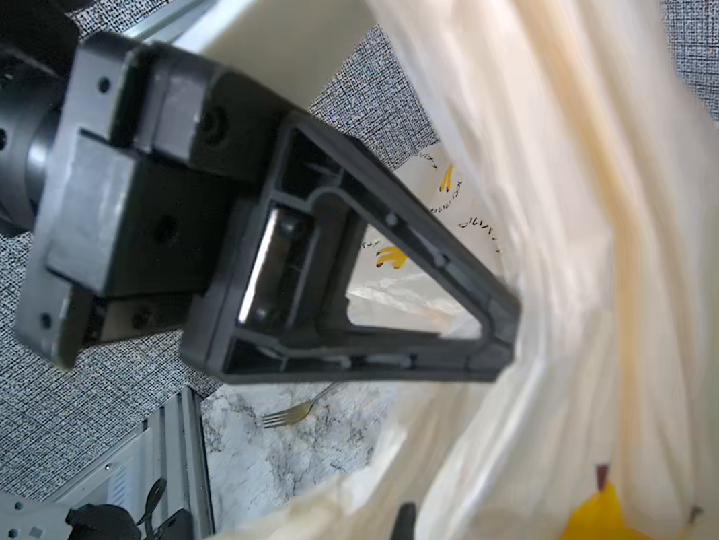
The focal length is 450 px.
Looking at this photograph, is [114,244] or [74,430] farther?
[74,430]

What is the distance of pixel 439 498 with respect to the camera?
0.265ft

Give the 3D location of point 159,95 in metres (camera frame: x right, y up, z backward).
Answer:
(-0.045, 0.037, -0.112)

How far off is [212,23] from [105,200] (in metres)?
0.047

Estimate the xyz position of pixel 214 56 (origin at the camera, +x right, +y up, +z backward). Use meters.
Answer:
(-0.035, 0.050, -0.121)

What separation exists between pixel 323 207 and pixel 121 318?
0.190 feet

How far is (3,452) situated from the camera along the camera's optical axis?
0.710 meters

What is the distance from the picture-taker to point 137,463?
69.0 centimetres

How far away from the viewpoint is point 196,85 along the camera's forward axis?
0.355ft

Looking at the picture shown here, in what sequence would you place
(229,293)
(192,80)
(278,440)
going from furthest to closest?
1. (278,440)
2. (229,293)
3. (192,80)

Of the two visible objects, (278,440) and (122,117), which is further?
(278,440)

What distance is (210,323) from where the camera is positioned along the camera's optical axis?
134mm

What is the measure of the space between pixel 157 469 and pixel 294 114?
656 mm

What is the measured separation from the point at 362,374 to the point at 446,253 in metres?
0.040

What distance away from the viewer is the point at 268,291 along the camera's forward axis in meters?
0.133

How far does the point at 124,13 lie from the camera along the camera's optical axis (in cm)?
57.5

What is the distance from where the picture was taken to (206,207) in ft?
0.415

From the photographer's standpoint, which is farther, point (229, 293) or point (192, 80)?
point (229, 293)

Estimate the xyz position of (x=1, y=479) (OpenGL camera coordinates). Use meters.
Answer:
(-0.501, -0.280, -0.723)

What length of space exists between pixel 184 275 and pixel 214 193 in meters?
0.022

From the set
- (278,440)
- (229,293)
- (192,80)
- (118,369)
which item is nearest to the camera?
(192,80)

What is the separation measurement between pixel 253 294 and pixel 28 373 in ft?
2.304

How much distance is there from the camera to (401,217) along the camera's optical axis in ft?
0.389
